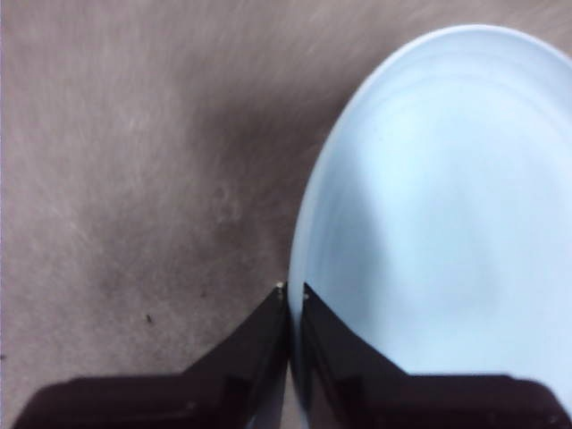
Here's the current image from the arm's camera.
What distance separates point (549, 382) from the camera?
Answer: 18.8 cm
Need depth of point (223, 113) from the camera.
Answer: 23.5 cm
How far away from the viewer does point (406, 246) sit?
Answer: 17.4 cm
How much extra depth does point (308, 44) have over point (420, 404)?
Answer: 19.2 cm
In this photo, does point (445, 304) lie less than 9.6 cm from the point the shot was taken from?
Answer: no
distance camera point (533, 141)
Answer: 19.8 cm
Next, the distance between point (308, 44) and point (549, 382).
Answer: 21.8 cm
